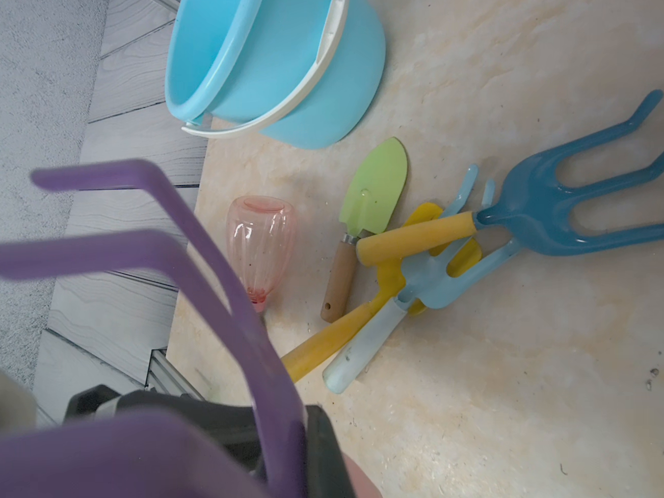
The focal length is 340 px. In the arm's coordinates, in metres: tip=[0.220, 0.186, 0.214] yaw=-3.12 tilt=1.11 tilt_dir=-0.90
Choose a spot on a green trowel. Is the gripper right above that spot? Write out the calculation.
Green trowel: at (366, 209)
Going straight down, the gripper lands at: (548, 388)
Offset right in the picture ≈ -0.120 m
Offset up in the picture ≈ 0.143 m
Picture right, in the arm's axes = (cos(yaw), sin(yaw)) = (cos(-3.12), sin(-3.12)) = (-1.000, -0.022)
Picture up, in the arm's axes = (-sin(yaw), cos(yaw)) = (0.022, -1.000)
Move = offset right · picture right + offset up · picture up = -0.120 · (-1.000, -0.022) + 0.143 · (0.022, -1.000) = (0.123, -0.140) m
Goal = tip + move = (0.220, 0.186) + (0.123, -0.140) = (0.343, 0.046) m
Distance to move = √(0.123² + (-0.140)²) = 0.186 m
Lined up (within 0.02 m)? 0.186 ≥ 0.02, so no
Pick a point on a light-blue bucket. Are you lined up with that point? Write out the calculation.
Light-blue bucket: at (261, 9)
Going straight down, the gripper lands at: (548, 388)
Offset right in the picture ≈ -0.077 m
Offset up in the picture ≈ 0.230 m
Picture right, in the arm's axes = (cos(yaw), sin(yaw)) = (cos(-3.12), sin(-3.12)) = (-1.000, -0.022)
Picture up, in the arm's axes = (-sin(yaw), cos(yaw)) = (0.022, -1.000)
Move = offset right · picture right + offset up · picture up = -0.077 · (-1.000, -0.022) + 0.230 · (0.022, -1.000) = (0.082, -0.228) m
Goal = tip + move = (0.220, 0.186) + (0.082, -0.228) = (0.302, -0.042) m
Distance to move = √(0.082² + (-0.228)²) = 0.242 m
Lined up (within 0.02 m)? 0.242 ≥ 0.02, so no
